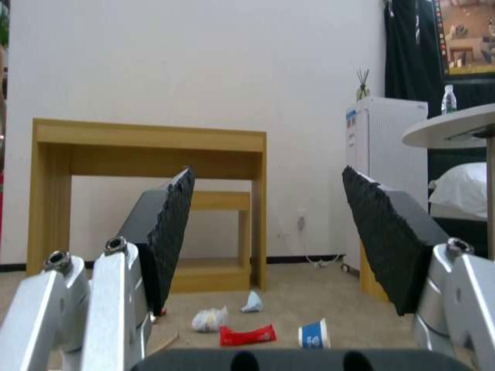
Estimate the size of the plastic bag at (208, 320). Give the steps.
True size: about 15.5 cm
Endpoints: (192, 323), (227, 317)
Size in the image = sqrt((227 - 192)^2 + (323 - 317)^2) = 36 px
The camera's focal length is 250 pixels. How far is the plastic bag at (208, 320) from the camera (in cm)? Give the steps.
Distance = focal length * true size / size in the image = 250 * 15.5 / 36 = 107.6 cm
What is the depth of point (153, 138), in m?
1.491
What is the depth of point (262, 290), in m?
1.561
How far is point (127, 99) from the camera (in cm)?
206.4
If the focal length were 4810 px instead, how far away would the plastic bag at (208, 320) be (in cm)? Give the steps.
Distance = focal length * true size / size in the image = 4810 * 15.5 / 36 = 2071.0 cm
